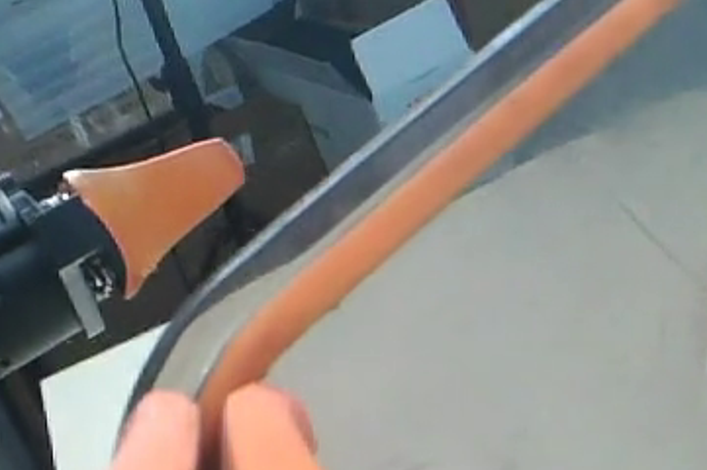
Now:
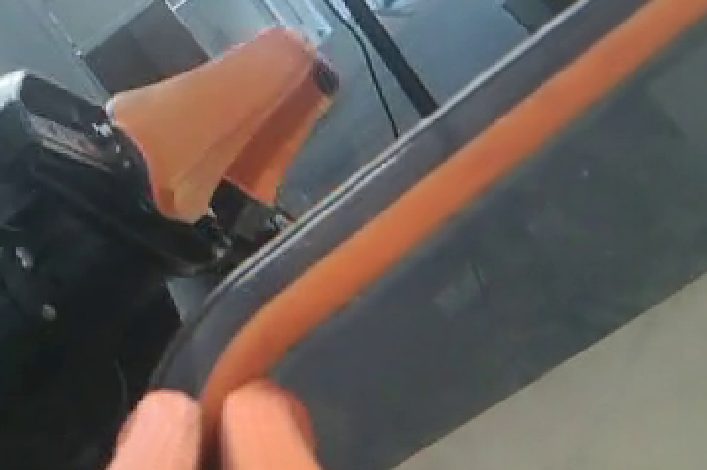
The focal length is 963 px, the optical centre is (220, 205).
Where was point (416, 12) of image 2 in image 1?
out of view
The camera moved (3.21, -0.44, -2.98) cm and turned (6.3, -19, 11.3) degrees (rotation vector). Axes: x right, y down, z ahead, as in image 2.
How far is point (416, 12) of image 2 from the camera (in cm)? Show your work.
In image 1: out of view, so can't triangulate
Depth by eye ≈ 227.0 cm
